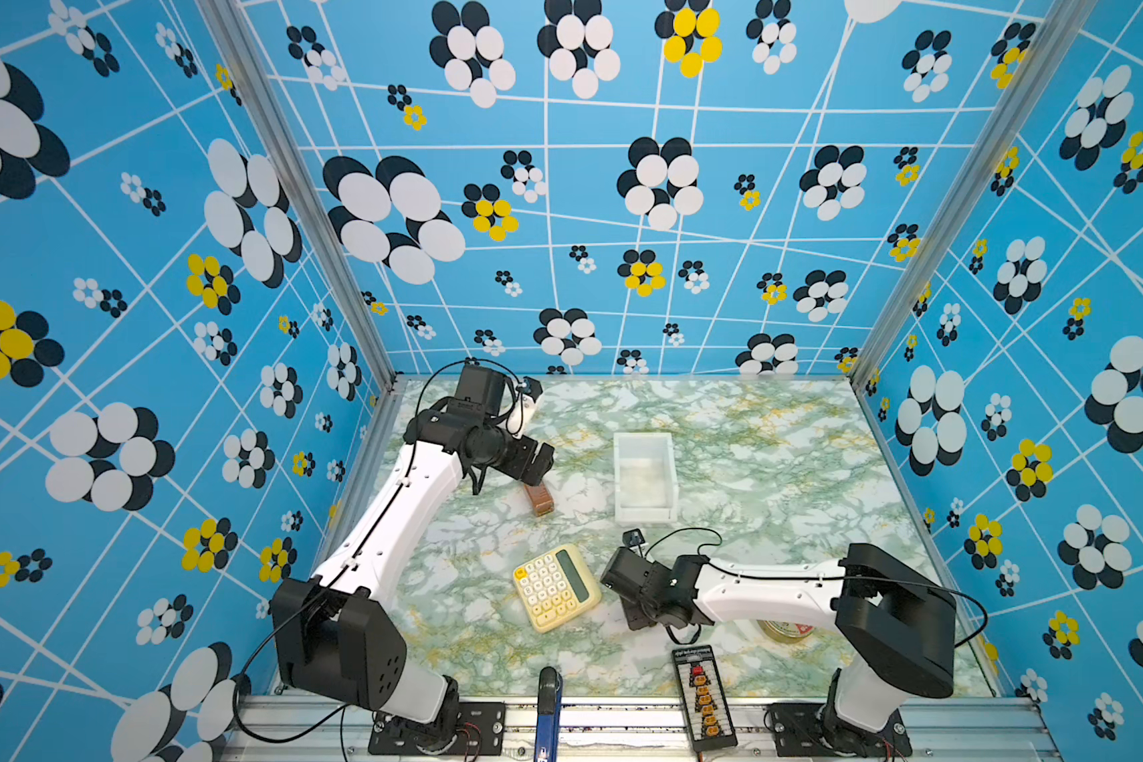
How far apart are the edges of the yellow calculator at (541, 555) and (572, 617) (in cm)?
12.2
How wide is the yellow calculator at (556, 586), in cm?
12.9
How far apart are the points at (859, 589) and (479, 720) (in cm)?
58.8
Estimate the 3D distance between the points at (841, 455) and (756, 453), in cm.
18.2
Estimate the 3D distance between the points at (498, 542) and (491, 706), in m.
0.282
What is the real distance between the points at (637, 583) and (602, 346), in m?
0.676
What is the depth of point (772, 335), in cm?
117.0
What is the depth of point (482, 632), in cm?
85.0
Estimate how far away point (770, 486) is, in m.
1.027
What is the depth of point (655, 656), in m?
0.818
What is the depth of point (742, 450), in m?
1.089
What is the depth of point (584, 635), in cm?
84.3
